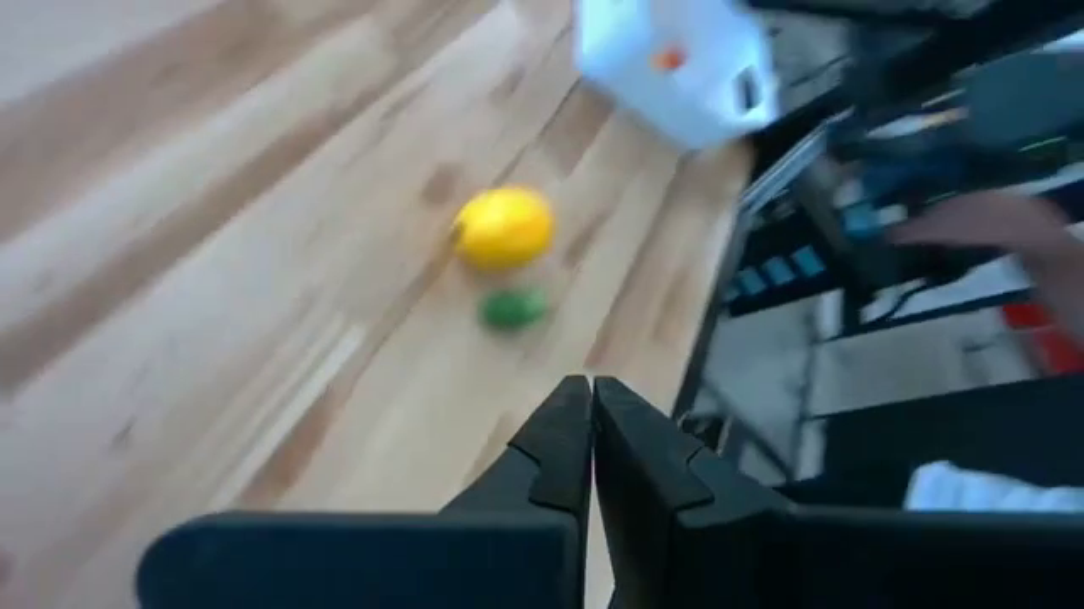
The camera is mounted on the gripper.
How broad is the yellow lemon?
Answer: Approximately 6.0 cm
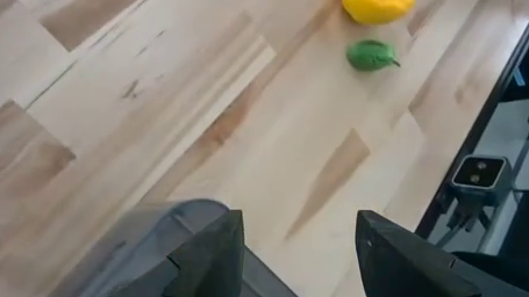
How broad is the green toy vegetable?
Answer: Approximately 2.7 cm
